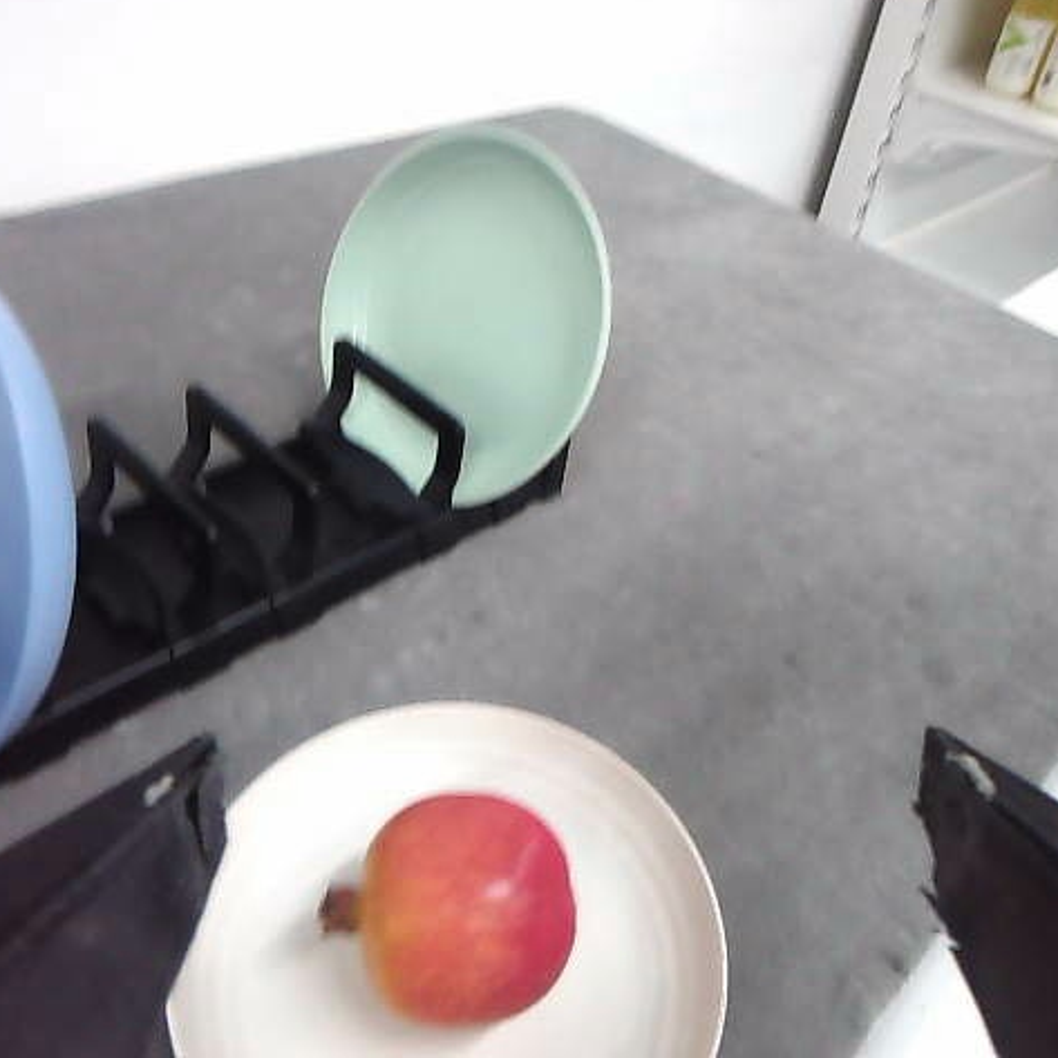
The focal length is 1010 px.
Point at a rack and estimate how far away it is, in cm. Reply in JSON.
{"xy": [159, 627], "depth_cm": 47.2}
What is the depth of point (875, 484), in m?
0.69
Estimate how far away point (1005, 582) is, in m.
0.63
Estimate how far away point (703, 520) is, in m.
0.63
